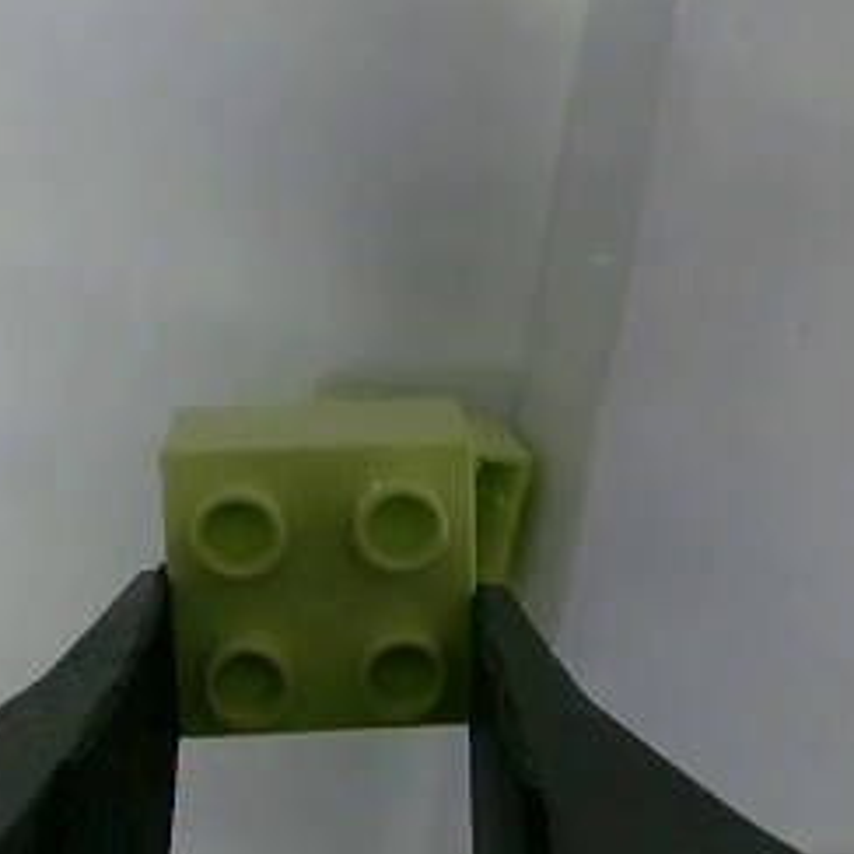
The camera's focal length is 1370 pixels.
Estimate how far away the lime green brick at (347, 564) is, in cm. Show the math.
Real span ≈ 3.4 cm
Endpoints: (342, 400), (352, 725)
Span in pixels = √((352 - 342)² + (725 - 400)²) = 325 px
Depth = focal length · real span / span in pixels = 1370 · 3.4 / 325 = 14.3 cm
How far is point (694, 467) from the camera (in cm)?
22.7
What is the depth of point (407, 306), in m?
0.21
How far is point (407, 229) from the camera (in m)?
0.21
